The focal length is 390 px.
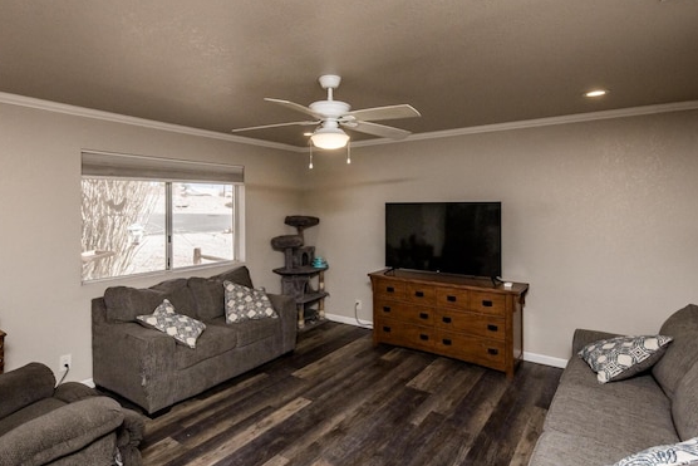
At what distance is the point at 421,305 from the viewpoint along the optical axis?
428 cm

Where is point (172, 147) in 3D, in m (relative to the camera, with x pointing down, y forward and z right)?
(-0.90, 4.13, -1.87)

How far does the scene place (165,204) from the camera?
4.21 meters

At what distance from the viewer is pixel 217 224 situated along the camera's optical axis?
4834mm

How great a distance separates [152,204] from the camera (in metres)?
4.12

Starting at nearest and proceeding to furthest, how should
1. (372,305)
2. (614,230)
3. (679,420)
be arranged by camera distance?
(679,420) < (614,230) < (372,305)

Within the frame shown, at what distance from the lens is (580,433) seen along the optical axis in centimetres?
194

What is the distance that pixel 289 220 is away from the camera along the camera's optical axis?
5.38 metres

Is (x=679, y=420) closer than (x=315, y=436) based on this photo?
Yes

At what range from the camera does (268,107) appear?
3360 millimetres

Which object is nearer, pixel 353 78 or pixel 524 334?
pixel 353 78

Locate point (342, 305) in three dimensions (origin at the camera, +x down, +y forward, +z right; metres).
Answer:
(1.02, 5.52, -0.10)

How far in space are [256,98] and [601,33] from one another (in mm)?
2294

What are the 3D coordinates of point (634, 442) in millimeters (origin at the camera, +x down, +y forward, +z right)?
(980, 1855, 1333)

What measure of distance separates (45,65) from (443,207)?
357 cm

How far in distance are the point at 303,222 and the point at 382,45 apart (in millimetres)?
3434

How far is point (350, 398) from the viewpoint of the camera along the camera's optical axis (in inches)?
132

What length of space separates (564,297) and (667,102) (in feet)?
6.27

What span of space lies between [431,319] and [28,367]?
3.39 m

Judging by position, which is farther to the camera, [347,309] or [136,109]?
[347,309]

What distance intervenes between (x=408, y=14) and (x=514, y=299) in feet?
9.30

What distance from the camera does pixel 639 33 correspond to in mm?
2022

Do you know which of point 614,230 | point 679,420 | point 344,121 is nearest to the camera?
point 679,420
